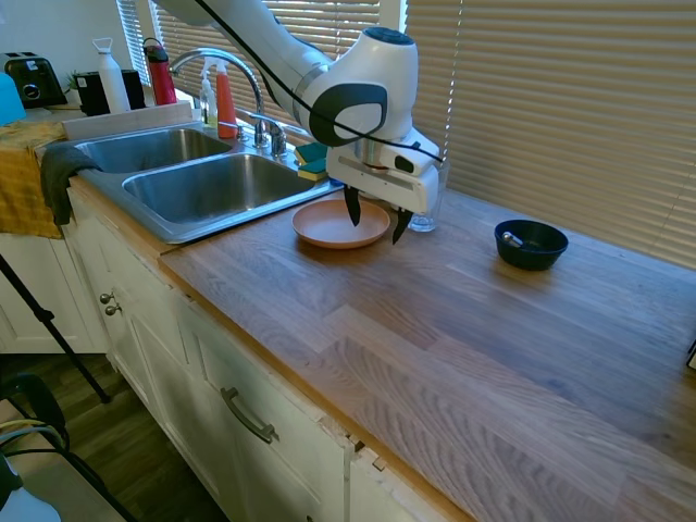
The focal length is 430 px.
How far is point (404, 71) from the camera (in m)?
0.546
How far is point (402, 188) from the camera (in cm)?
66.9
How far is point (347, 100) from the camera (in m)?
0.516
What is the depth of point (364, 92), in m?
0.525
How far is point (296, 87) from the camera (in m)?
0.548
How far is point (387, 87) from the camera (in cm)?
55.0
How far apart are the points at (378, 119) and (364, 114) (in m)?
0.026
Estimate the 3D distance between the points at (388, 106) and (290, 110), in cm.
13.0
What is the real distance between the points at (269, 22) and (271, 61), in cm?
4.9
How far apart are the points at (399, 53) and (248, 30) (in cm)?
18.6
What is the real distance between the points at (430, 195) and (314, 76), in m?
0.239
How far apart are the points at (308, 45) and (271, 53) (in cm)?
5.7
